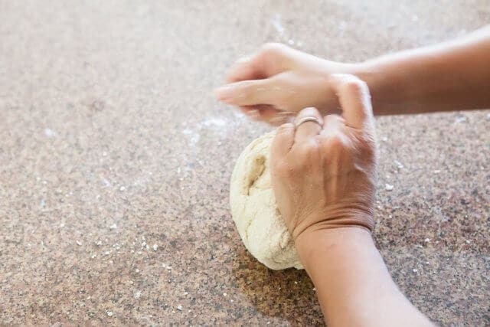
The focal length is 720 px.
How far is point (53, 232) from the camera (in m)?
0.650
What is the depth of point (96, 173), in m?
0.695
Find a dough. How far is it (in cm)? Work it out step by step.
Pixel: (260, 208)
Edges: (246, 147), (274, 268)
Apparent span = √((274 − 246)² + (268 − 147)²) = 124 px
True span ≈ 10.5 cm
Distance from the camera = focal length × true span ÷ apparent span = 720 × 10.5 ÷ 124 = 61.0 cm
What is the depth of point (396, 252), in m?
0.637
